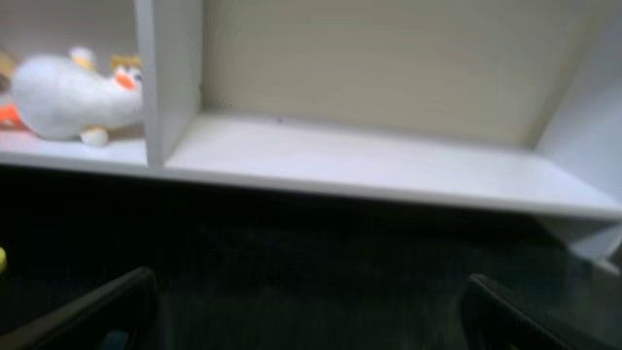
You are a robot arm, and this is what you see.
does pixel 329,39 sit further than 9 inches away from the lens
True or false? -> true
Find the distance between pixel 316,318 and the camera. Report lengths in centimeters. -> Around 27.7 centimeters.
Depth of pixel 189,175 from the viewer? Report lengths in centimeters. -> The depth is 29.3 centimeters.
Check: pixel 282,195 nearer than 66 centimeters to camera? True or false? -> true
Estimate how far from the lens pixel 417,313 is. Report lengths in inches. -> Roughly 11.8 inches from the viewpoint.
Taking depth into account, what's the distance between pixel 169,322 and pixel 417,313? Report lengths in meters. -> It comes to 0.219 meters.
